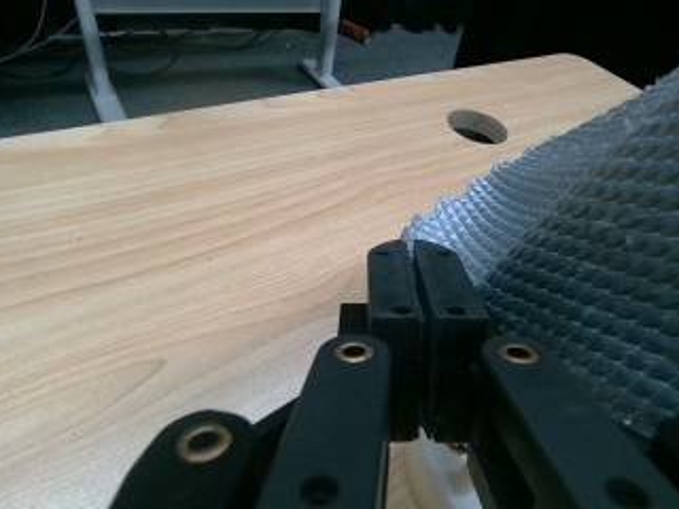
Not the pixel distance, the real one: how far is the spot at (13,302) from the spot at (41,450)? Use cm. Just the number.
6.7
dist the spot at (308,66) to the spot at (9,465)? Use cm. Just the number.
171.2
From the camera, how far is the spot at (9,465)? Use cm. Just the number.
15.2
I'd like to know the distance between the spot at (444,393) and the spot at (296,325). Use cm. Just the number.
13.1
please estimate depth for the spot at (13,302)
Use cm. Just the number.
19.3
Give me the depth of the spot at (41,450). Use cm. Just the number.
15.7
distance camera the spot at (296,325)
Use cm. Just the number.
20.5
